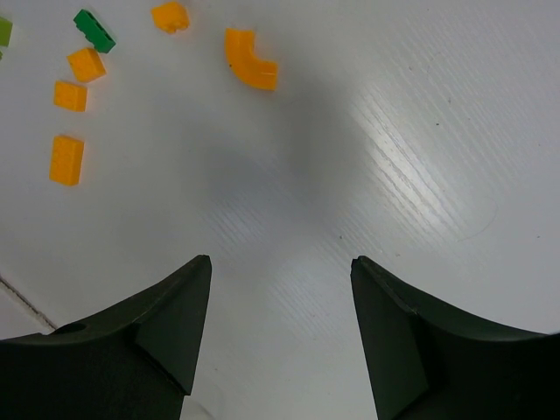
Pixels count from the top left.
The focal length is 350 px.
Q1. To approach the small orange brick seen at (86, 63) from its side facing toward the gripper, should you come in from the right or left, in the camera's view?
A1. right

Q2. If the camera pans right, will the orange square seen at (71, 96) drift toward the middle of the frame?
A2. no

Q3. Camera's view: is leftward or rightward the way to push the orange square seen at (71, 96) so it ends up touching the curved orange plastic brick seen at (259, 73)?
A3. rightward

Q4. With left and right reversed by mistake, which of the small orange brick seen at (86, 63) or the curved orange plastic brick seen at (259, 73) would be picked as 'the one on the left'?
A4. the curved orange plastic brick

